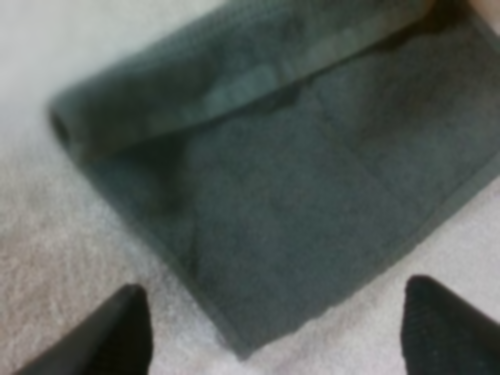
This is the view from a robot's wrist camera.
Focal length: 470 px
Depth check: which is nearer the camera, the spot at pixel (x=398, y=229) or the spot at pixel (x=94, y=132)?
The spot at pixel (x=94, y=132).
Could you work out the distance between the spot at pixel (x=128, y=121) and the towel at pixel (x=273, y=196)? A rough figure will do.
4 inches.
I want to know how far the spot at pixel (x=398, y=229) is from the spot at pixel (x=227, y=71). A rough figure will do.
6 inches.
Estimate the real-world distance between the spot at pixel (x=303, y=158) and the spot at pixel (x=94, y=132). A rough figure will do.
5 inches.
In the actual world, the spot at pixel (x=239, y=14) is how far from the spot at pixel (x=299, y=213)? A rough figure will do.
5 inches.
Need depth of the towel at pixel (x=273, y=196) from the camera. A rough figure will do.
12 inches.
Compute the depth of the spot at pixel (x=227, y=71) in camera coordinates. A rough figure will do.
12 inches.
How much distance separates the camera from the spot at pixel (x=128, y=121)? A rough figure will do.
11 inches.
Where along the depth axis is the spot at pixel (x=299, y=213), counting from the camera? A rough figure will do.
12 inches.
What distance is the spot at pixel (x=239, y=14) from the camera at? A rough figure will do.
12 inches.
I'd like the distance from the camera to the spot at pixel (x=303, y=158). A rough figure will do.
13 inches.
